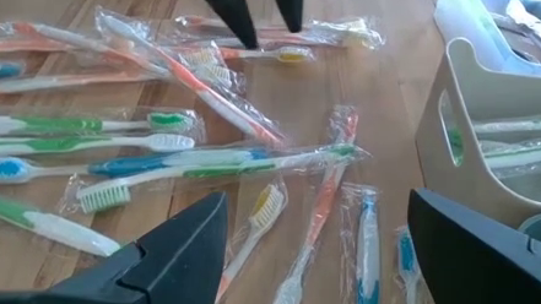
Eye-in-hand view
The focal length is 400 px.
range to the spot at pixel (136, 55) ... 34.3 centimetres.
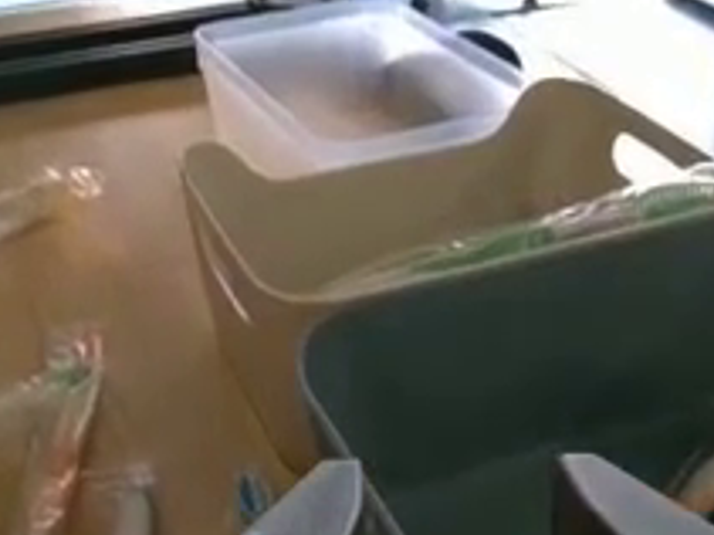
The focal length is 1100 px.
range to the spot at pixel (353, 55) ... 66.7 centimetres.
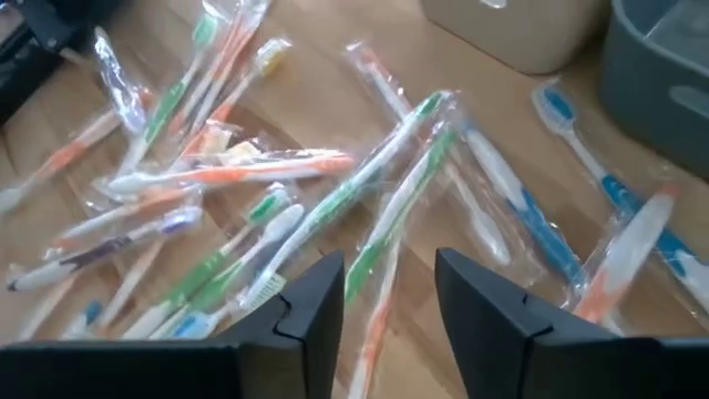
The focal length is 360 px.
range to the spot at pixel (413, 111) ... 23.2 centimetres.
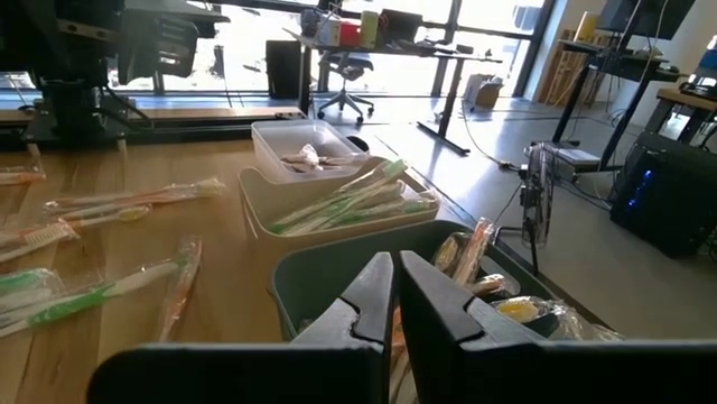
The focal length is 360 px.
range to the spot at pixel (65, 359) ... 26.7 centimetres.
